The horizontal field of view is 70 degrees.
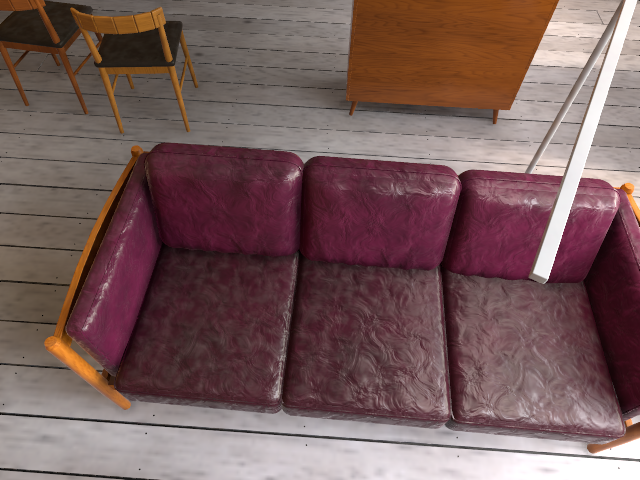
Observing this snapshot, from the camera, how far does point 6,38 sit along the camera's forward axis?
101.79 inches

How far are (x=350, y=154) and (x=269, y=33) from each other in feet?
4.487

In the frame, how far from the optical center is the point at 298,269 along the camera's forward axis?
71.44 inches

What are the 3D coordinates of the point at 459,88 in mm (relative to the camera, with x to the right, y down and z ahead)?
(817, -887, 2699)

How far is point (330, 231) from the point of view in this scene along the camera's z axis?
1687mm

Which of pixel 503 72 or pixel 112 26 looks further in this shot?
pixel 503 72

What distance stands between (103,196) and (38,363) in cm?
94.3

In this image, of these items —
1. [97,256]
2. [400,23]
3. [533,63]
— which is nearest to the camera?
[97,256]

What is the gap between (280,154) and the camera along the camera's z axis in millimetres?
1642

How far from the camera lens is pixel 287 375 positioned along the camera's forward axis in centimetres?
156.4

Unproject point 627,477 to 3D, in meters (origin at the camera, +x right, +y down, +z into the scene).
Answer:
(1.196, 0.924, 1.793)

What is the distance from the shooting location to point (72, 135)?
2.798m

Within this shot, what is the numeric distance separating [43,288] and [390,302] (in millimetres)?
1661

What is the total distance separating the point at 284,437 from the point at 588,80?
3.095 meters

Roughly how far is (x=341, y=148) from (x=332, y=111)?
13.35 inches

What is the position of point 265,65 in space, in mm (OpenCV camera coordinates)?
(-383, -1225, 3235)

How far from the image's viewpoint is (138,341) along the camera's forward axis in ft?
5.270

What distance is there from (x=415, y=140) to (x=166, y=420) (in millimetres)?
2053

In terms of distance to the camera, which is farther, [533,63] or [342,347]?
[533,63]

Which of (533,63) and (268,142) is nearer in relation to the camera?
(268,142)

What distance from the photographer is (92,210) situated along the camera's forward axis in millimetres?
2477

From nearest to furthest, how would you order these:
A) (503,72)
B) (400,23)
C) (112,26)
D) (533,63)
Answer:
1. (112,26)
2. (400,23)
3. (503,72)
4. (533,63)

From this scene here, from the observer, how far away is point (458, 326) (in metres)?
1.665
